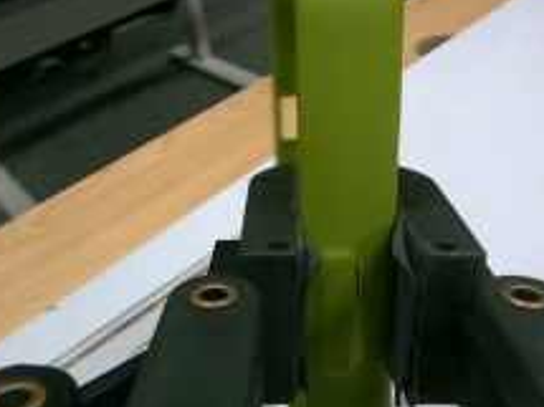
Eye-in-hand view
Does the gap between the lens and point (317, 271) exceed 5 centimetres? yes
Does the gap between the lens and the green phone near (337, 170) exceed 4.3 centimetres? yes
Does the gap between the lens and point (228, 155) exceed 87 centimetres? no
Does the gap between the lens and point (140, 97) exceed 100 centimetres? yes
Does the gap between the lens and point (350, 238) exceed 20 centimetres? no
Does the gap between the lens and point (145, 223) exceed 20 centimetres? yes
